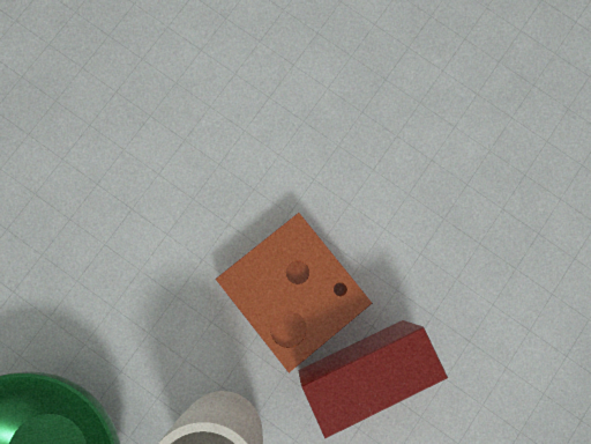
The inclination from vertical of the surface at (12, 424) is 63°.
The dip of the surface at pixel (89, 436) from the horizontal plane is 27°.
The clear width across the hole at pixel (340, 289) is 1.0 centimeters.
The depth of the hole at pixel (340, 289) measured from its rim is 1.4 centimeters.
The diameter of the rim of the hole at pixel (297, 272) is 1.7 centimeters.
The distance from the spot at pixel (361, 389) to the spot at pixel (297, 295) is 7.6 centimeters.
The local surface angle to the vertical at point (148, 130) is 90°.
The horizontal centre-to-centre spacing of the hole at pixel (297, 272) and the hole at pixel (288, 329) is 3.9 centimeters.
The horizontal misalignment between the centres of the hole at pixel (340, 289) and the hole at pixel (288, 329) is 4.5 centimeters.
